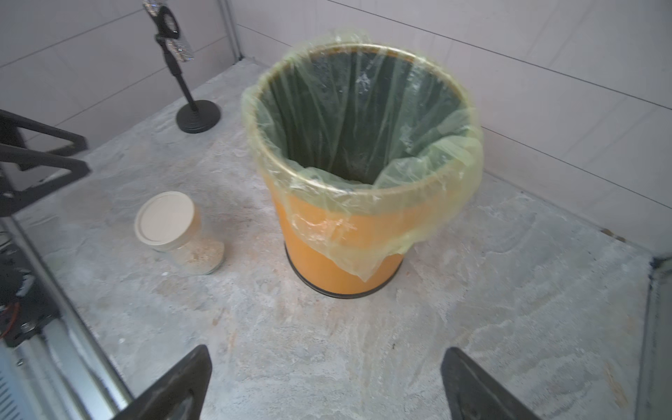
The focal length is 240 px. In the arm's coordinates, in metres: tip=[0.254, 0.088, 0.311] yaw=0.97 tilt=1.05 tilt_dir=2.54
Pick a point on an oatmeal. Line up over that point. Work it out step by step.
Oatmeal: pixel (203, 252)
Spot straight below the gripper: (327, 380)
Offset right in the picture ≈ -0.200 m
Offset up in the picture ≈ 0.156 m
Picture right, in the arm's axes = (cos(yaw), sin(yaw)) = (cos(0.97), sin(0.97)) = (0.565, 0.825)
Picture up, in the arm's axes = (-sin(yaw), cos(yaw)) = (-0.825, 0.565)
Move = offset right × picture right + offset up × picture up = -0.200 × (0.565, 0.825) + 0.156 × (-0.825, 0.565) = (-0.242, -0.077) m
Target = tip + move = (0.254, 0.088) + (-0.242, -0.077) = (0.012, 0.011) m
Length of the move = √((-0.242)² + (-0.077)²) = 0.254 m
Lined up already (within 0.02 m)? 0.254 ≥ 0.02, so no
